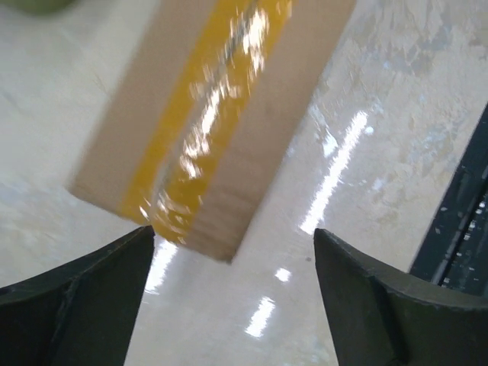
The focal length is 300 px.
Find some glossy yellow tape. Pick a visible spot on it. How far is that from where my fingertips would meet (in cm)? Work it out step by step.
Where the fingertips would meet: at (232, 234), depth ≈ 14.8 cm
Glossy yellow tape: at (207, 137), depth ≈ 17.7 cm
Forward = object depth − fingertip depth = 17.7 − 14.8 = 2.9 cm
Right of the fingertips ≈ -1.6 cm
Down from the fingertips ≈ -5.3 cm
Distance = √(forward² + right² + down²) = √(2.9² + (-1.6)² + (-5.3)²) = 6.2 cm
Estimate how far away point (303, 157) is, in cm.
32.3
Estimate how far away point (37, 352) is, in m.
0.07
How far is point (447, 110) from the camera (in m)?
0.33
